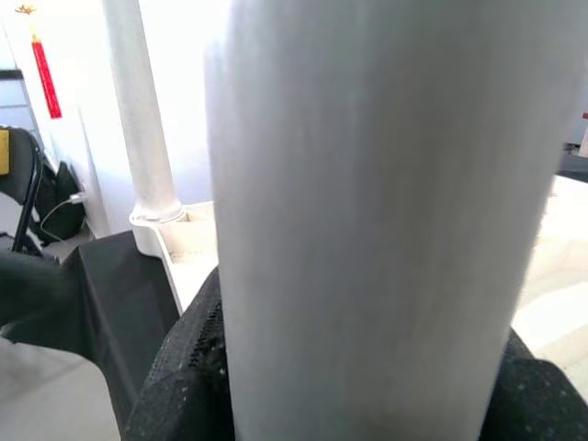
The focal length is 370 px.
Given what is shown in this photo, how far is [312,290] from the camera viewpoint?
51mm

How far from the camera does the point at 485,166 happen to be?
1.71 inches

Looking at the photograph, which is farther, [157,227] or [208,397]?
[157,227]

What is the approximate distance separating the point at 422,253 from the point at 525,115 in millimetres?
20

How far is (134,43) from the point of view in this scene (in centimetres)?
36.3

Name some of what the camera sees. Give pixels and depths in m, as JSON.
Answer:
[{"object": "leg", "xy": [367, 203], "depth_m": 0.045}]

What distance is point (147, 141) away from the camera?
38.8 centimetres

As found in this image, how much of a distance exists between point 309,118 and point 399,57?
0.011 meters

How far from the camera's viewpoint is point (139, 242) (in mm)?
384

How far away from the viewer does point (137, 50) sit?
365mm

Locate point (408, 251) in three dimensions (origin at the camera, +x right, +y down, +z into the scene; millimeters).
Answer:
(15, 5, 47)

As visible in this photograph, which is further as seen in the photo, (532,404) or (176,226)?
(176,226)

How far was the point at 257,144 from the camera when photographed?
1.78 inches

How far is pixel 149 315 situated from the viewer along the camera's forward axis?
0.306 metres

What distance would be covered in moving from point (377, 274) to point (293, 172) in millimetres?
17

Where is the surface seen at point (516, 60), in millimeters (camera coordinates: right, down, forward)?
(24, -16, 39)

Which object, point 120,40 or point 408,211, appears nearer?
point 408,211
